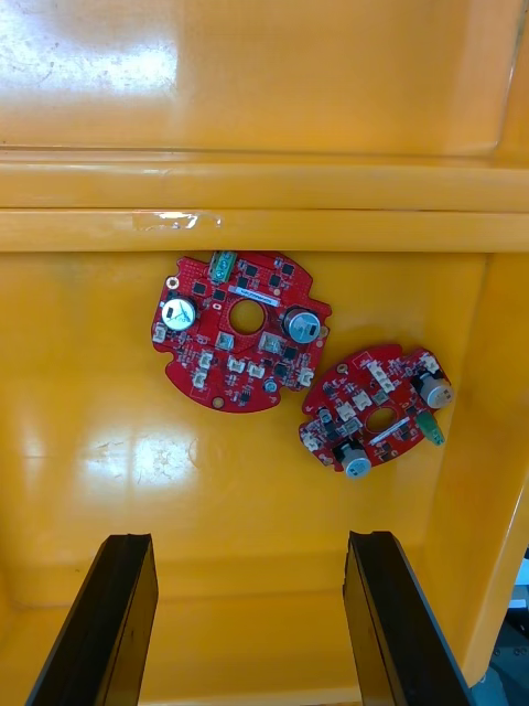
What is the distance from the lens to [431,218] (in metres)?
0.160

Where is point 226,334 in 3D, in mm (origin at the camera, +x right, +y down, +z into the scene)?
(-15, -4, 231)

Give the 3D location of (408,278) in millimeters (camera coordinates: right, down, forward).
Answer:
(84, -35, 236)

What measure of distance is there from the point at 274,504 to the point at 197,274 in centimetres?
16.6

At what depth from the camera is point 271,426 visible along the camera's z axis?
0.267 m

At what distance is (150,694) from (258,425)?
0.181 meters

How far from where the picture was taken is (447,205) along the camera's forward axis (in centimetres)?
15.9

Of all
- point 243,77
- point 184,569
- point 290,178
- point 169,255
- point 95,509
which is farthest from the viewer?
point 184,569

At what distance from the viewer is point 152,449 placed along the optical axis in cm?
26.8

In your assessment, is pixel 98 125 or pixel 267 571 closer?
pixel 98 125

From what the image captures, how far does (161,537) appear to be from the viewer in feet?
0.974

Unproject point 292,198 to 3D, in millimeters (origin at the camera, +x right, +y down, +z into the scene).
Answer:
(14, -51, 154)

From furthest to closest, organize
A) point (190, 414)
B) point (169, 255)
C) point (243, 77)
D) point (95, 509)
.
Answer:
point (95, 509) > point (190, 414) > point (169, 255) > point (243, 77)

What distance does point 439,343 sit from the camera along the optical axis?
25.3 cm

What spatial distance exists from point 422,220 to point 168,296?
0.417 feet

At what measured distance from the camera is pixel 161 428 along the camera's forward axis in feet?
0.861

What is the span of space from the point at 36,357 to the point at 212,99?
16.2 cm

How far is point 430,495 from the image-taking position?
0.300m

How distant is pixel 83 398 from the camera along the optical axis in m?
0.251

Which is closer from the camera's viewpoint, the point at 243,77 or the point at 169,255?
the point at 243,77

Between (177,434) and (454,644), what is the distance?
232mm

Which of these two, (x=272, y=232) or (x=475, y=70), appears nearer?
(x=272, y=232)

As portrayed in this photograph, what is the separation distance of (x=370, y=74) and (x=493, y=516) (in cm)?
23.6
